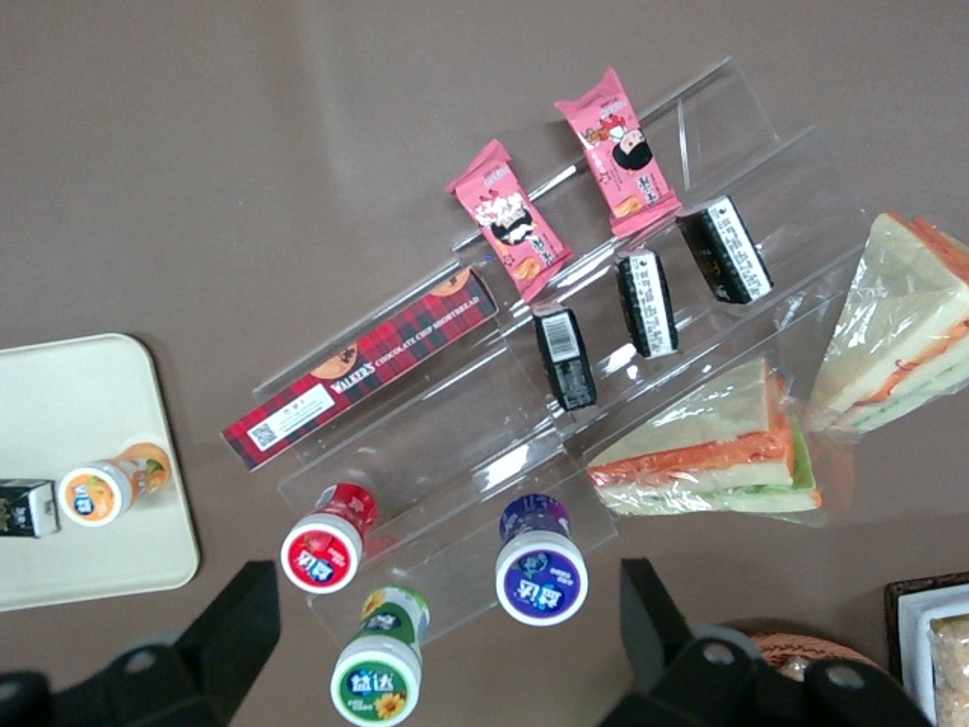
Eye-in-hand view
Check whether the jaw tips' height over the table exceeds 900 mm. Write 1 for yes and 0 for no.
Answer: 0
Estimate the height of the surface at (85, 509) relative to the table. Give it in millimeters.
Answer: 85 mm
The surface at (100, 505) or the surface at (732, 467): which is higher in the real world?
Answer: the surface at (732, 467)
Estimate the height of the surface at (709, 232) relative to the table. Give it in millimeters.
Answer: 140 mm
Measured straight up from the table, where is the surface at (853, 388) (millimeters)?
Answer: 193 mm
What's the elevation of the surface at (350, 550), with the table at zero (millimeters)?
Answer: 164 mm
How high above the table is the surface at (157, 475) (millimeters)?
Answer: 21 mm
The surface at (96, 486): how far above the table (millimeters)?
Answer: 85 mm
